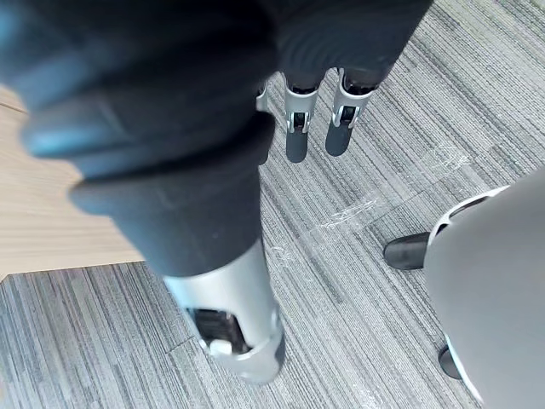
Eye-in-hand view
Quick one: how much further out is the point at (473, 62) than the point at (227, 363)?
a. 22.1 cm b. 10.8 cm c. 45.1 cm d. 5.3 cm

c

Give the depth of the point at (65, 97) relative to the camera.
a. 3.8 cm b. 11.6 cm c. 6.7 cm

a

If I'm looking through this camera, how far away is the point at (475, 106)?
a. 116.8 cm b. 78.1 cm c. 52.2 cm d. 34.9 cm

c

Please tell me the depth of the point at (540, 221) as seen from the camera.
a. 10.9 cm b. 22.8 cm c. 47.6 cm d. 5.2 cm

a

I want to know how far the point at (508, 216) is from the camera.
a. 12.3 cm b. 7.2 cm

a

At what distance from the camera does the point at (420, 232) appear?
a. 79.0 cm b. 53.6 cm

b

